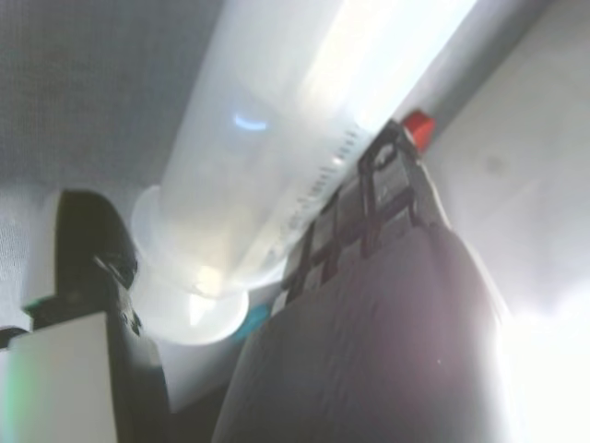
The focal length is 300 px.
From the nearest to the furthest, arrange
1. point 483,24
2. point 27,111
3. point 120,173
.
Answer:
1. point 27,111
2. point 120,173
3. point 483,24

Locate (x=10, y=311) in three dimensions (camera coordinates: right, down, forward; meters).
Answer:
(-0.154, 0.042, 0.148)

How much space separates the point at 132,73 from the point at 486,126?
1.126 feet

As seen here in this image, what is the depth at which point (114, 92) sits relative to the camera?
110 millimetres

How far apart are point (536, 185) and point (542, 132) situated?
5.4 centimetres

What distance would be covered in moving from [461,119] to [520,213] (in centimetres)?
12.3

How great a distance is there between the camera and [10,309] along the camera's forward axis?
0.15 metres

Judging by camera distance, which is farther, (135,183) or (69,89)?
(135,183)

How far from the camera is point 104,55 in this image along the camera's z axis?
0.326 feet

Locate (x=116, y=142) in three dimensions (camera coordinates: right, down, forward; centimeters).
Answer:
(-8.1, -3.6, 12.4)

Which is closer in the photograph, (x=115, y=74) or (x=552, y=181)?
(x=115, y=74)

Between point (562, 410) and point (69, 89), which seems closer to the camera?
point (69, 89)

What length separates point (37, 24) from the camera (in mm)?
83

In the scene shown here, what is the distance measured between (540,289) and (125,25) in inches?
15.30

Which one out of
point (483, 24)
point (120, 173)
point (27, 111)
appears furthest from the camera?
point (483, 24)

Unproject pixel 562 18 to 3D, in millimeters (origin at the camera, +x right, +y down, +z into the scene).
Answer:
(247, -208, 285)

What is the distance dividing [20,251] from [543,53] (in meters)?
0.44

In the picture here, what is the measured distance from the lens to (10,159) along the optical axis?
10.3 centimetres

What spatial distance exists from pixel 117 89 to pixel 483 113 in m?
0.35

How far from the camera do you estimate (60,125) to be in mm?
106

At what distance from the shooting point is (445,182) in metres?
0.34

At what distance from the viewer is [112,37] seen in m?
0.10

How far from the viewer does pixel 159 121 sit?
0.13 m
